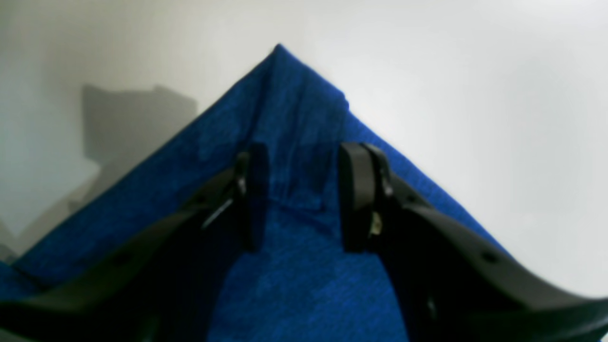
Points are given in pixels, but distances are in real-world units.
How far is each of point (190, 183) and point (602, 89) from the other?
22.6 centimetres

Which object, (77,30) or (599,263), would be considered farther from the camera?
(599,263)

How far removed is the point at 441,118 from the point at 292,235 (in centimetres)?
9.6

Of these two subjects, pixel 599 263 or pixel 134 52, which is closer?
pixel 134 52

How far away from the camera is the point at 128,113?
0.115 m

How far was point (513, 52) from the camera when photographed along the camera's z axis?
13.1 cm

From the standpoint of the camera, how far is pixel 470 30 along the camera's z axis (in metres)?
0.127

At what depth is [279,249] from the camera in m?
0.131

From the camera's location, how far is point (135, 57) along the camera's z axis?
112mm

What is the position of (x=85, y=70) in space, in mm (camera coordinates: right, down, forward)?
(-97, -45, 110)

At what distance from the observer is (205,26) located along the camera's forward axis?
0.113 metres

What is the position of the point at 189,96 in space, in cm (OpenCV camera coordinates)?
(-5.4, -3.5, 11.7)

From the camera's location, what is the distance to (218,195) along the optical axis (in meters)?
0.087

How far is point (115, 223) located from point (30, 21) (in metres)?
0.093

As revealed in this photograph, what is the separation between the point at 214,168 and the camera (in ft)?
0.411

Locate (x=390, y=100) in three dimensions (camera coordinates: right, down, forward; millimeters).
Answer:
(40, -36, 127)

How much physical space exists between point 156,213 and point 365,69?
12.0 centimetres

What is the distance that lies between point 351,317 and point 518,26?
176 millimetres

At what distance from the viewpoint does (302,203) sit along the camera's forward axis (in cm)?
12.3
